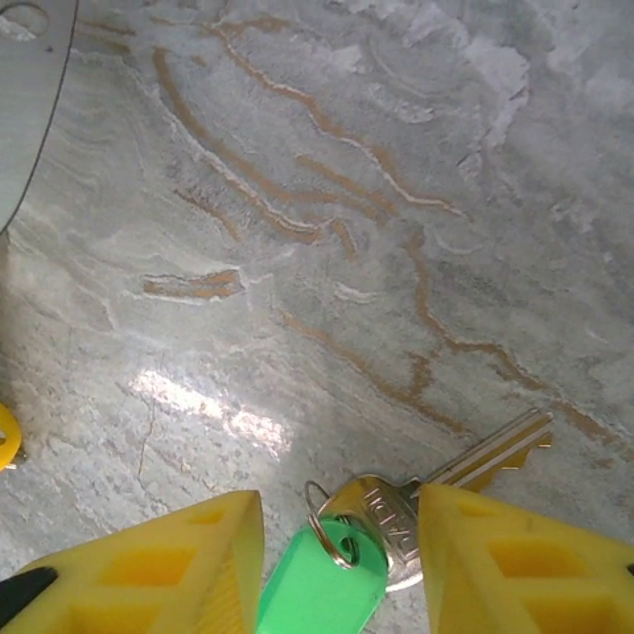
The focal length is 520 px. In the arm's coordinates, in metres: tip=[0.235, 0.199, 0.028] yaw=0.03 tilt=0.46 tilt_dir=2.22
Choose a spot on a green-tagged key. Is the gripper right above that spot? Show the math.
Green-tagged key: pixel (324, 591)
Spot straight below the gripper: (359, 484)
Error right in the picture ≈ -0.008 m
Error up in the picture ≈ -0.024 m
Picture right, in the arm's axes = (cos(yaw), sin(yaw)) = (cos(0.03), sin(0.03)) = (1.000, 0.030)
Picture up, in the arm's axes = (-sin(yaw), cos(yaw)) = (-0.030, 1.000)
Move = error right × picture right + error up × picture up = -0.008 × (1.000, 0.030) + (-0.024) × (-0.030, 1.000) = (-0.007, -0.024) m
Goal = tip + move = (0.235, 0.199) + (-0.007, -0.024) = (0.228, 0.175) m
Distance to move = √((-0.007)² + (-0.024)²) = 0.025 m
Lined up (within 0.02 m)? 0.025 ≥ 0.02, so no
